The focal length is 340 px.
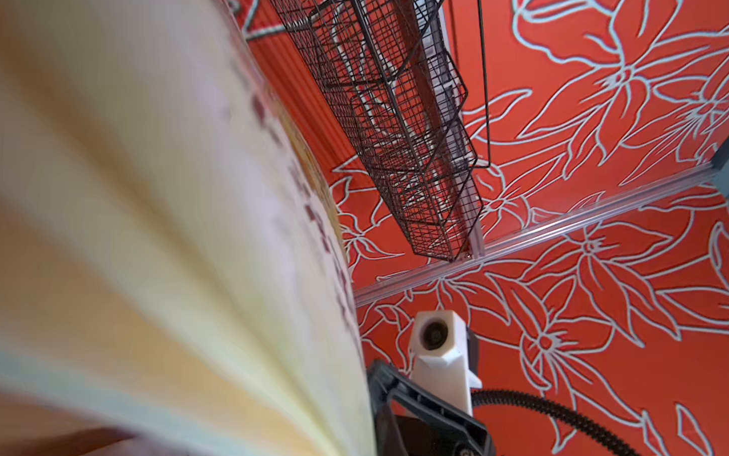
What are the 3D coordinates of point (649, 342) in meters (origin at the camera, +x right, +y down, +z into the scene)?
(0.593, 0.223, 0.699)

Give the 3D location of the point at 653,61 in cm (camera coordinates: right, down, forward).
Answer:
(43.3, -23.3, 50.5)

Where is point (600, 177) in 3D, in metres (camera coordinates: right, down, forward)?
(0.516, -0.102, 0.737)

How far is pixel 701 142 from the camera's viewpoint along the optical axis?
700 millimetres

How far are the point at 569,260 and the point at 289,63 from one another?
2.509 feet

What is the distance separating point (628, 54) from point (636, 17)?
0.056 m

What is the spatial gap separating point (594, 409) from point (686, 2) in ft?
2.195

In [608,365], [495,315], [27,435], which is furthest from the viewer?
[495,315]

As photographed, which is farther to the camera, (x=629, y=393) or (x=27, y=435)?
(x=629, y=393)

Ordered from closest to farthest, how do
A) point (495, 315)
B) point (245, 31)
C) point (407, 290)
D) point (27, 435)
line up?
point (27, 435), point (245, 31), point (495, 315), point (407, 290)

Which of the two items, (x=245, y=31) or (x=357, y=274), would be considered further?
(x=357, y=274)

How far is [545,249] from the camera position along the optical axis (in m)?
0.855

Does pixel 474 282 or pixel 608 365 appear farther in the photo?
pixel 474 282

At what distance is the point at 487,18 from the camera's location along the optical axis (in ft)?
1.342

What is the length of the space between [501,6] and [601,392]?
0.714 m

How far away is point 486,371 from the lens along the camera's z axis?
0.787 meters

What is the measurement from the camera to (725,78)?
1.840 ft

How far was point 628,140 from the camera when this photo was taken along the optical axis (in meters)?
0.649

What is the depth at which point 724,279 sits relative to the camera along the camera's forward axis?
0.696 m

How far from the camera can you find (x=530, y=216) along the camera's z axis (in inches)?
32.14

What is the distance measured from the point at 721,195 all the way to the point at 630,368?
0.434 metres

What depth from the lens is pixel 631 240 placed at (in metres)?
0.791

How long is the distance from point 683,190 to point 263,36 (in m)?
0.968
